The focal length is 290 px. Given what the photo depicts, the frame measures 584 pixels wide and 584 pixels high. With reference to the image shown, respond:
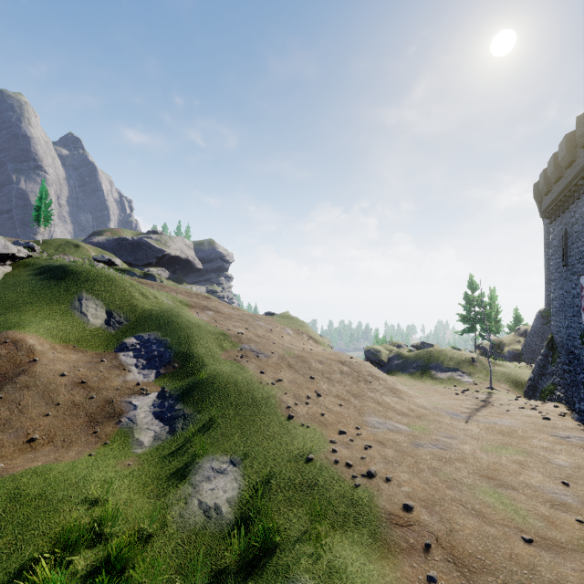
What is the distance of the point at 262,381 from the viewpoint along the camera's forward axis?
15.7 m

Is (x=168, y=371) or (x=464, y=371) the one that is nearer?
(x=168, y=371)

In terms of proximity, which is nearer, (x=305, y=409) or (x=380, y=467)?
(x=380, y=467)

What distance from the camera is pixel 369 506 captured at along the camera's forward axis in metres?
8.20

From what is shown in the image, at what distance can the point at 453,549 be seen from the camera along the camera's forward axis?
6.72 meters

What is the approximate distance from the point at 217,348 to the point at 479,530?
52.6 feet

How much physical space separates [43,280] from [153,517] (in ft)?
76.1

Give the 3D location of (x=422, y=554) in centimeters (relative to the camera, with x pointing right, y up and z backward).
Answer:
(298, -602, -670)

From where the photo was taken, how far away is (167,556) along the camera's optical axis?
7.49 m

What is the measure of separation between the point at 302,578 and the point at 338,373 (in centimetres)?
1285

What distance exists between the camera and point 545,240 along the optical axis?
40.6 meters

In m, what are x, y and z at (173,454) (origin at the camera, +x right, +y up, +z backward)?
(-4.44, -6.12, -10.98)

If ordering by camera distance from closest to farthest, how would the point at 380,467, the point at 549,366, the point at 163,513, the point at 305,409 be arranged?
the point at 163,513, the point at 380,467, the point at 305,409, the point at 549,366

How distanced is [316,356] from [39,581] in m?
16.4

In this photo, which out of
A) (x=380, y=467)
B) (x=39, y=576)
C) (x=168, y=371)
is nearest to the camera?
(x=39, y=576)

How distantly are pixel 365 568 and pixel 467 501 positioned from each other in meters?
3.88

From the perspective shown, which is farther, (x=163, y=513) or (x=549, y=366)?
(x=549, y=366)

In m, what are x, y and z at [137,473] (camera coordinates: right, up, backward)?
(-5.32, -6.23, -10.04)

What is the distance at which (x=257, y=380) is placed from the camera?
1583 centimetres

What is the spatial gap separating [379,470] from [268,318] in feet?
72.5

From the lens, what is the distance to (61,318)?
20.1 metres

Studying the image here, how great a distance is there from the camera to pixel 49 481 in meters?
8.91

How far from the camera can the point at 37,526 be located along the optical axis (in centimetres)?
744
